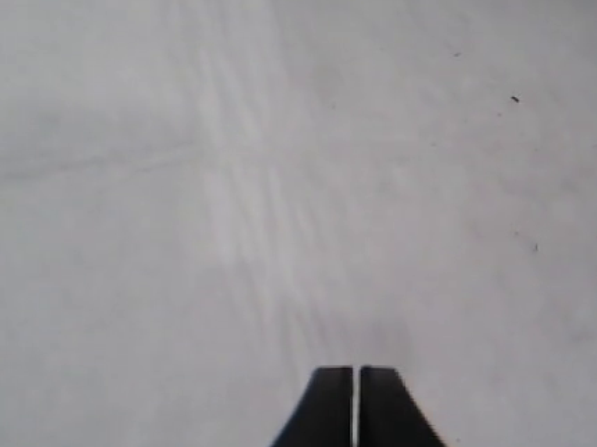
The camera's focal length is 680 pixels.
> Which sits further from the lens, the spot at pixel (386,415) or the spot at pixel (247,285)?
Looks like the spot at pixel (247,285).
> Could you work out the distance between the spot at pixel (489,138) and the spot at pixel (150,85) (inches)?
Close to 5.8 inches.
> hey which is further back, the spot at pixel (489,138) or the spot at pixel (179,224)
The spot at pixel (489,138) is more distant.
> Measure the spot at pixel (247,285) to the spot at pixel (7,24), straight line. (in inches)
Just about 5.0 inches.
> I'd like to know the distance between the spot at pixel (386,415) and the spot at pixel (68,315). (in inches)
Around 6.1 inches, point to point.
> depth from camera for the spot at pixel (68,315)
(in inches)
Around 8.9 inches.
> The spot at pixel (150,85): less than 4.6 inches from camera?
no
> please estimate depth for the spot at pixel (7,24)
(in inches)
About 10.2 inches from the camera.
